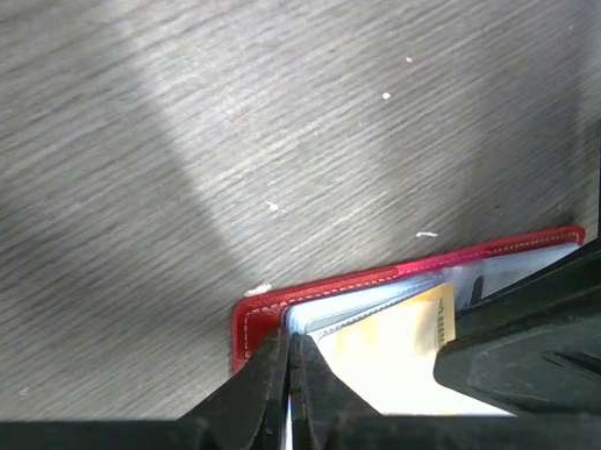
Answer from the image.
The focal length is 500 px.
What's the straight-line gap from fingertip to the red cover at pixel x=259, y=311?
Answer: 1.2 centimetres.
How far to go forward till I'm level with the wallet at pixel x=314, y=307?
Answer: 1.0 centimetres.
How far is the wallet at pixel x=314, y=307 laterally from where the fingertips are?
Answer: Right: 0.9 centimetres.
